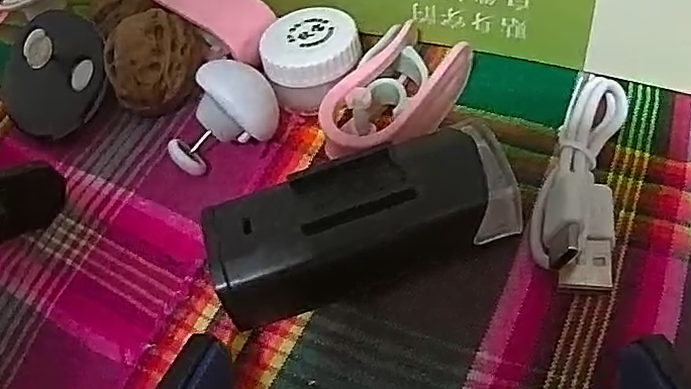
Given the location of the white round lid at (x=311, y=45), what camera-frame translation (left/right, up/down, forward/back) would bring the pink clip at (x=389, y=78) to it? (Unit: cm) Positive means right and up and forward.
(-2, 1, 0)
Does the white round lid measure narrower than 1.4 cm?
No.
